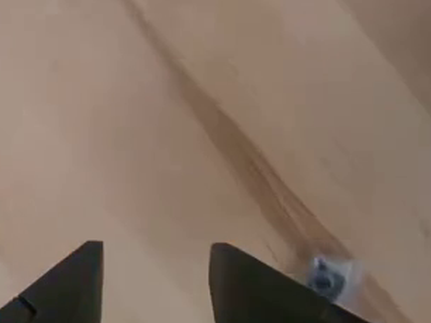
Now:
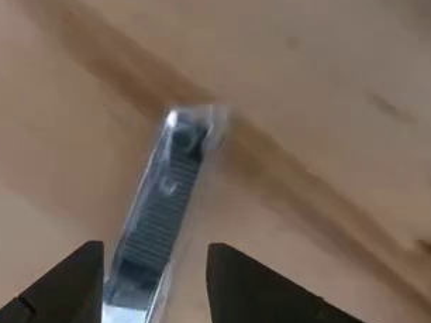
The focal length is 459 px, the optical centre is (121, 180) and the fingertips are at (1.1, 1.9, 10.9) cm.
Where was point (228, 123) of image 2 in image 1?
[359, 279]
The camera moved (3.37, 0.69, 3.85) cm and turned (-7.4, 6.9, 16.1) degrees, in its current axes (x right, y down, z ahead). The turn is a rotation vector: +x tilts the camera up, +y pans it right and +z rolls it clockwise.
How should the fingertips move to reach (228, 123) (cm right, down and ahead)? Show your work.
Same point in image 1: (359, 279)
Lens distortion: small
Corrected for the turn = (359, 279) rotated by (7.4, -6.9, -16.1) degrees = (300, 158)
Parallax in x = 300 - 228 = 72 px
Pixels from centre = 300 - 121 = 179 px
Depth = (focal length × move right - pixels from centre × move ahead) / parallax = (459 × 3.37 - 179 × 3.85) / 72 = (1546.83 - 689.15) / 72 = 857.68 / 72 = 11.9 cm
Right of the camera = (x - centre x) × depth / focal length = (228 - 121) × 11.9 / 459 = 2.8 cm
Down from the camera = (y - centre y) × depth / focal length = (123 - 180) × 11.9 / 459 = -1.5 cm
From the fingertips = (right, down, depth) - fingertips = (2.8, -1.5, 11.9) - (1.1, 1.9, 10.9) = (1.7, -3.4, 1.0) cm
Between the fingers? no
